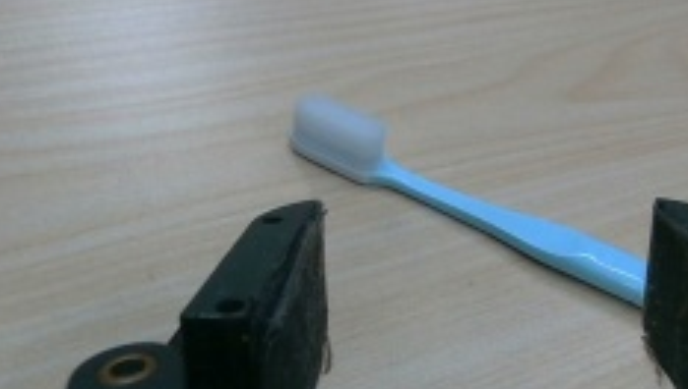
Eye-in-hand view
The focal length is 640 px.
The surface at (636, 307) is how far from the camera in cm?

15.3

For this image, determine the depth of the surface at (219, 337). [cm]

6.9

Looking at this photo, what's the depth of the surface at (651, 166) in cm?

19.0

